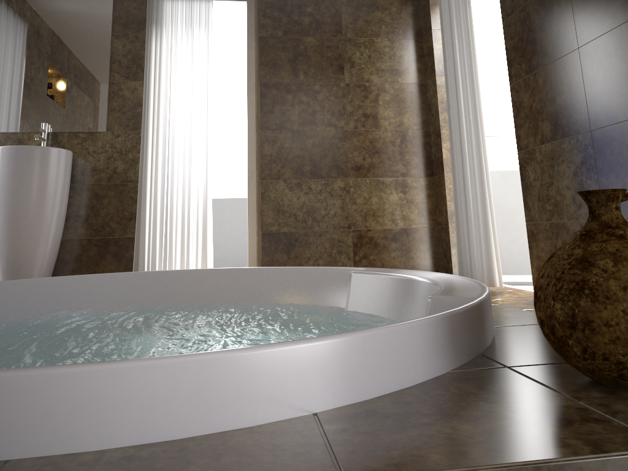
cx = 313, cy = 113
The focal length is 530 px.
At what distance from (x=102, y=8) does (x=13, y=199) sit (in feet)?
4.84

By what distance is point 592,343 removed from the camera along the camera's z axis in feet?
2.27

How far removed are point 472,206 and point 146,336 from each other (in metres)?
2.23

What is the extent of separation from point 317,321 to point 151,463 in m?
1.17

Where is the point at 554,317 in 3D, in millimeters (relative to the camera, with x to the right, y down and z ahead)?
(334, 285, 738)

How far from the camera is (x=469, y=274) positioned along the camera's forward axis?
10.4 ft

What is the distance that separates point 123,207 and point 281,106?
1.28 metres

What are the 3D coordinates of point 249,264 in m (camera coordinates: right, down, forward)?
(-0.45, 1.05, 3.68)

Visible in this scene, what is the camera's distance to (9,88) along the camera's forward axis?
3604 mm

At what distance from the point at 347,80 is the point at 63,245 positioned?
88.2 inches

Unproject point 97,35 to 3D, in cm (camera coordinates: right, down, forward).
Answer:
(-154, -55, 377)

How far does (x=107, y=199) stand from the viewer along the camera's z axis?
140 inches

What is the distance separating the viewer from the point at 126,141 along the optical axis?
3644 mm

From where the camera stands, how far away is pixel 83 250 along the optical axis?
345cm

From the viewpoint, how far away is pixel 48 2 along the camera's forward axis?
12.4 ft

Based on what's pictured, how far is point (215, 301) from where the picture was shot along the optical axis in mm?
2148

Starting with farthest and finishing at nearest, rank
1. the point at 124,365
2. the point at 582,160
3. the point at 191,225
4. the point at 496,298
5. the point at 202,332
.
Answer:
1. the point at 191,225
2. the point at 496,298
3. the point at 582,160
4. the point at 202,332
5. the point at 124,365

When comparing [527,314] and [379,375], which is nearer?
[379,375]

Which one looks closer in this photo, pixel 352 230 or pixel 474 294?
pixel 474 294

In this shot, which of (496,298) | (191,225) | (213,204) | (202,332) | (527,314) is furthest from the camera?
(213,204)

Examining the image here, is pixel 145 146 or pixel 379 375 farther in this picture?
pixel 145 146

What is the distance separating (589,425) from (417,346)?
0.25 m

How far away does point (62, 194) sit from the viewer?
3253mm
